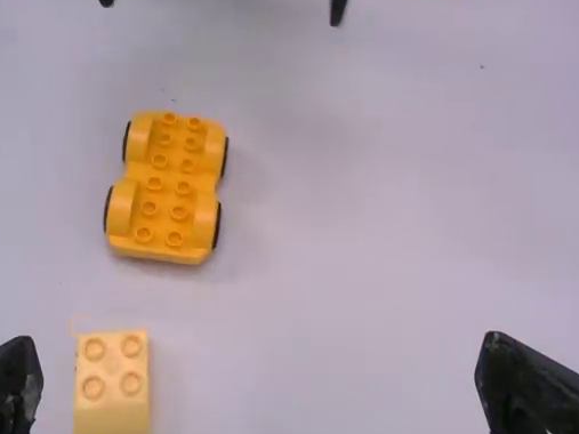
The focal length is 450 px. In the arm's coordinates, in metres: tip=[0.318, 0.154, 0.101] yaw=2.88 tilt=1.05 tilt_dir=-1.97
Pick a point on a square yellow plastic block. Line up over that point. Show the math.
Square yellow plastic block: at (112, 364)
Where the gripper would land: (195, 432)
Offset right in the picture ≈ -0.041 m
Offset up in the picture ≈ 0.024 m
Picture right, in the arm's axes = (cos(yaw), sin(yaw)) = (cos(2.88), sin(2.88)) = (-0.966, 0.259)
Picture up, in the arm's axes = (-sin(yaw), cos(yaw)) = (-0.259, -0.966)
Move = offset right × picture right + offset up × picture up = -0.041 × (-0.966, 0.259) + 0.024 × (-0.259, -0.966) = (0.033, -0.034) m
Target = tip + move = (0.318, 0.154) + (0.033, -0.034) = (0.351, 0.120) m
Distance to move = √(0.033² + (-0.034)²) = 0.047 m
Already lined up (within 0.02 m)? 0.047 ≥ 0.02, so no
